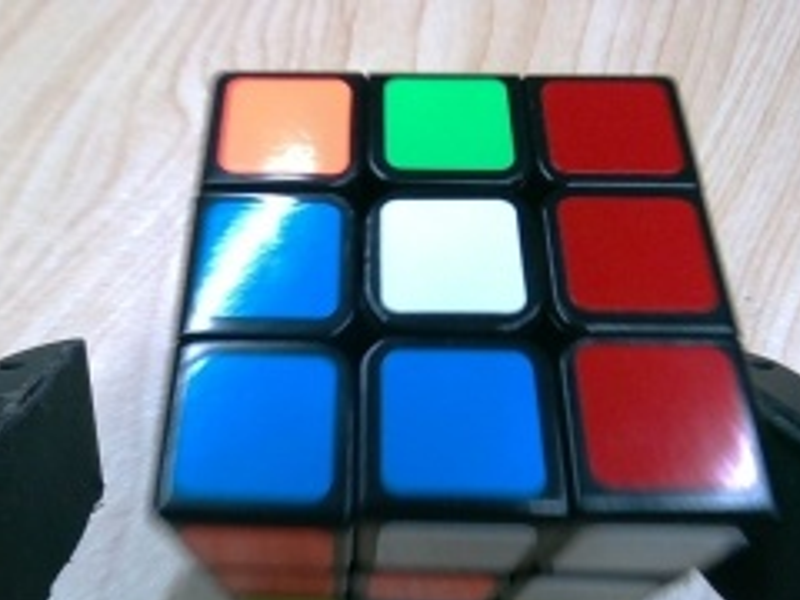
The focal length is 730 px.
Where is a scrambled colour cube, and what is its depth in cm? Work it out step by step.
Position in the image: (451, 285)
Edges: (177, 347), (740, 357)
Span in pixels = sqrt((740 - 177)^2 + (357 - 347)^2) = 563 px
Real span ≈ 5.5 cm
Depth = focal length * real span / span in pixels = 730 * 5.5 / 563 = 7.1 cm
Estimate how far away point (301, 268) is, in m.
0.075
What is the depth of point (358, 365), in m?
0.071
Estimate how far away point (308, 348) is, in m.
0.071
